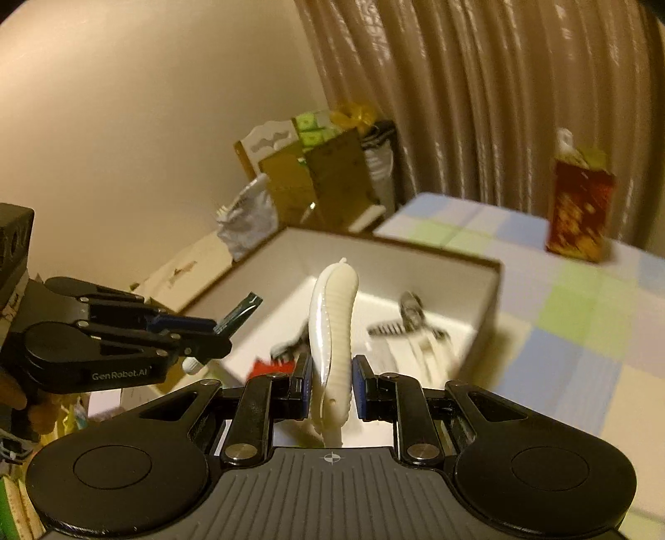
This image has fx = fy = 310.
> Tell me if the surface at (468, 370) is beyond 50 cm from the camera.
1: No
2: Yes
1: No
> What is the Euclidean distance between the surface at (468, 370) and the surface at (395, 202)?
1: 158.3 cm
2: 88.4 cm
1: 158.3 cm
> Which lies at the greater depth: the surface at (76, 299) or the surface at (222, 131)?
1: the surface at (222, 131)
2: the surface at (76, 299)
1: the surface at (222, 131)
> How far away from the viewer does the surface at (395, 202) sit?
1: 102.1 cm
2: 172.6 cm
2: 172.6 cm
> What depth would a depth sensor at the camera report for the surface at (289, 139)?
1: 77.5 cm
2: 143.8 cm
2: 143.8 cm
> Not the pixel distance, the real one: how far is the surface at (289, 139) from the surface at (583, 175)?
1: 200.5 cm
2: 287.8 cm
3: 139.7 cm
3: 139.7 cm
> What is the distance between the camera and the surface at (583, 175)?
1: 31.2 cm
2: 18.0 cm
1: 31.2 cm
